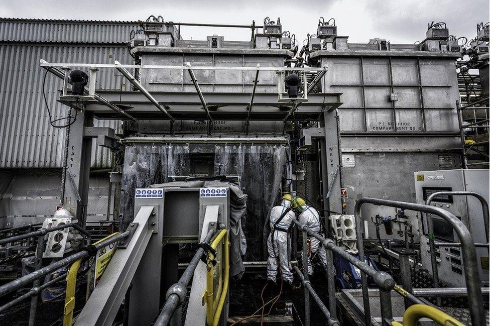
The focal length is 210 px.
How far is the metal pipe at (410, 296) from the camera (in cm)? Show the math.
Opposite edges: (394, 284), (424, 304)
Real span: about 30.3 cm
Span in the image = sqrt((424 - 394)^2 + (304 - 284)^2) = 36 px
Distance from the camera = focal length * real span / span in the image = 210 * 30.3 / 36 = 176.8 cm
